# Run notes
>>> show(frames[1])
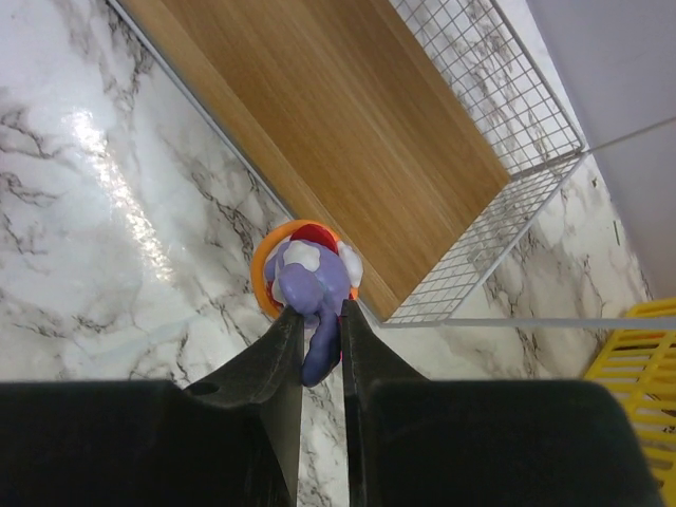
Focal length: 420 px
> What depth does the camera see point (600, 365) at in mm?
roughly 384 millimetres
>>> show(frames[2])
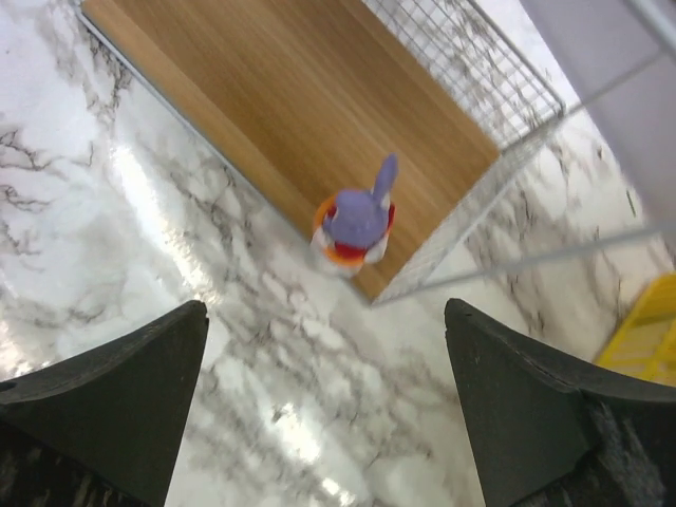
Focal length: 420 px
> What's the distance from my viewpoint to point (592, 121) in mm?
roughly 439 millimetres
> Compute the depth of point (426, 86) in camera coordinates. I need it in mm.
roughly 359 millimetres
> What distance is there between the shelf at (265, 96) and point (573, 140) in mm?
roughly 316 millimetres
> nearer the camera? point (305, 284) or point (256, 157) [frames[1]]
point (305, 284)
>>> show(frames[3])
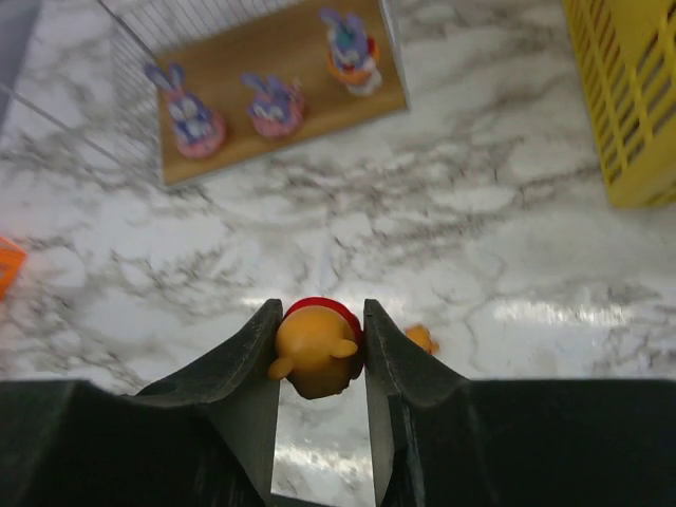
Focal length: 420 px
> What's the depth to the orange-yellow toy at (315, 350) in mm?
roughly 102 millimetres
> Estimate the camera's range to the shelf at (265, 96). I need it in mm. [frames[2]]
roughly 308 millimetres
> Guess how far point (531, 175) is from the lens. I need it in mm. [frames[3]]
roughly 400 millimetres
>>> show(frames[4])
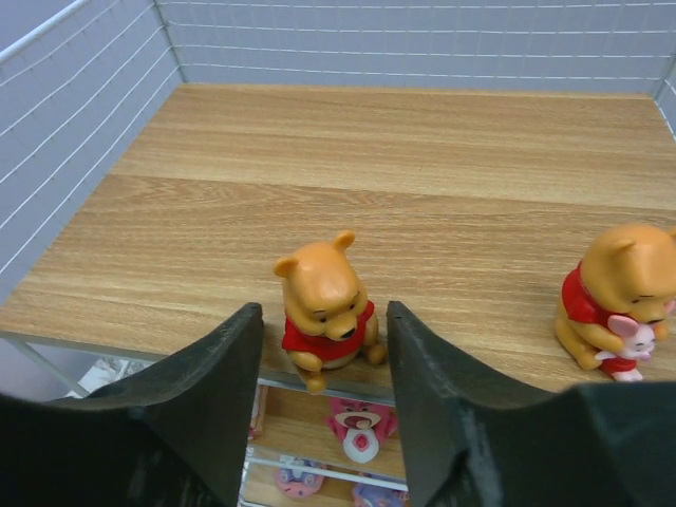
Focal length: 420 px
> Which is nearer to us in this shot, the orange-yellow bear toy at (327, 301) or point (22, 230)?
the orange-yellow bear toy at (327, 301)
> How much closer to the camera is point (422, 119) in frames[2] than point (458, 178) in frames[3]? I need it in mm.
67 millimetres
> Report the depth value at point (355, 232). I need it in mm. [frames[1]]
roughly 297 millimetres
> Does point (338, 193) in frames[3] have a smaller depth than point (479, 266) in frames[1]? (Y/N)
N
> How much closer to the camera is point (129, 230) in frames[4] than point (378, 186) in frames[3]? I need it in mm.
244 millimetres
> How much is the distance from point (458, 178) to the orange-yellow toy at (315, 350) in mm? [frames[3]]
roughly 353 millimetres
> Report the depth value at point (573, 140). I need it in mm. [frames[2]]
roughly 422 millimetres
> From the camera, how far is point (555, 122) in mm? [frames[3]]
roughly 407 millimetres
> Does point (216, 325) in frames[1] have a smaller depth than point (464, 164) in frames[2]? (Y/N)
Y
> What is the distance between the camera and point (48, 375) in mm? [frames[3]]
roughly 477 millimetres
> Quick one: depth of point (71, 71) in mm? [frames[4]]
roughly 196 millimetres
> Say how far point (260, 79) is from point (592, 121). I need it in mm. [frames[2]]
roughly 354 millimetres
